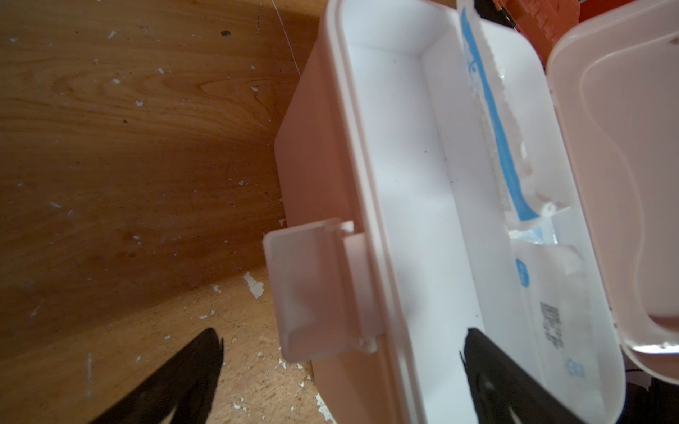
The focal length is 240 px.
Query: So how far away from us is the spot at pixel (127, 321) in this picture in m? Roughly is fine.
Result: 0.15 metres
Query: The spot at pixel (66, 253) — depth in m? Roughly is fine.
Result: 0.14 metres
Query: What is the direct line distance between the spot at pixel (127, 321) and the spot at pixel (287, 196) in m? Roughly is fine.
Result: 0.12 metres
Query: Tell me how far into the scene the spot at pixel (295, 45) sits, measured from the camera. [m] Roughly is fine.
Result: 0.22 metres
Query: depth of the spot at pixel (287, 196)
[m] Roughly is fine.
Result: 0.18 metres
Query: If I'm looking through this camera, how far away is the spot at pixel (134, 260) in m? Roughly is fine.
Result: 0.15 metres
